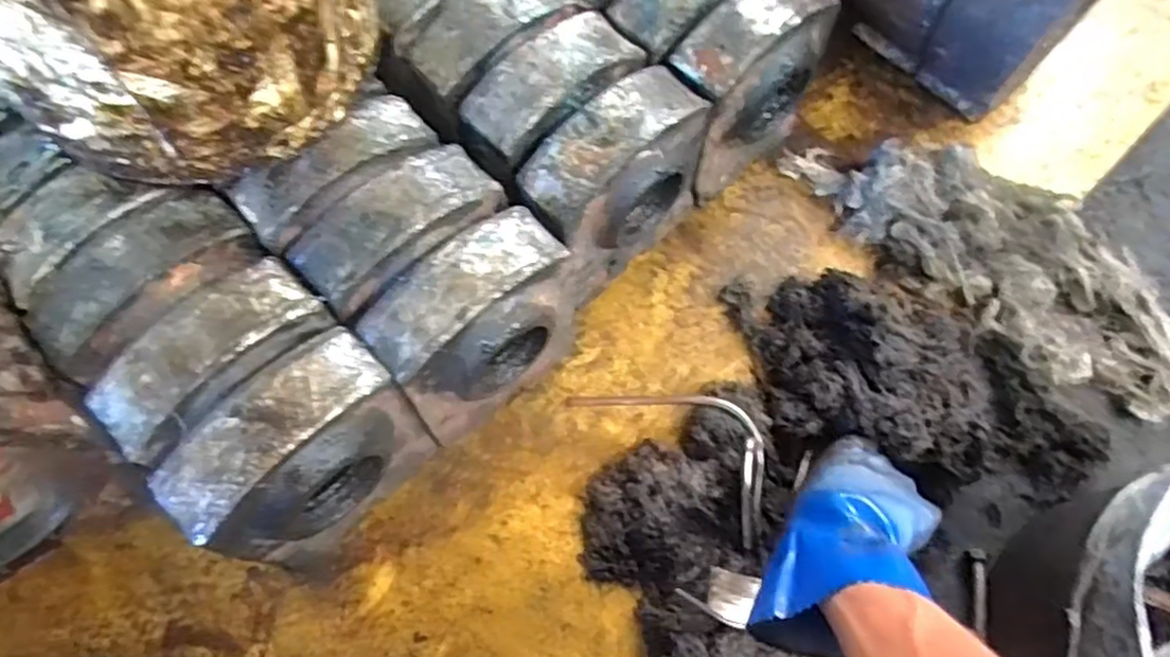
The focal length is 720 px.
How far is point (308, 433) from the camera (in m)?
0.510
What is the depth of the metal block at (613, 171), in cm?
65.5
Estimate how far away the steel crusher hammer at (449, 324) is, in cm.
60.0
